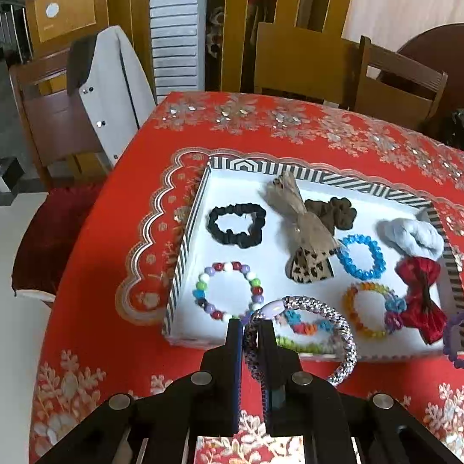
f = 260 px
[request] Going sideways from the left border of the picture to the red bow, would the path cross the black scrunchie at <243, 239>'s horizontal position?
A. yes
B. no
[reply] A.
[request] If the red bow were pushed a little toward the right edge of the frame, would it get farther from the centre?
A. yes
B. no
[reply] A.
[request] Someone faces the lens and wants the black scrunchie at <243, 239>. Starting from the white scrunchie at <416, 237>, which way should they reach, their left or right?
A. left
B. right
[reply] B.
[request] Suppose another picture is butted against this photo's right edge. Is the white scrunchie at <416, 237> nearer that shared border than the opposite edge?
A. no
B. yes
[reply] B.
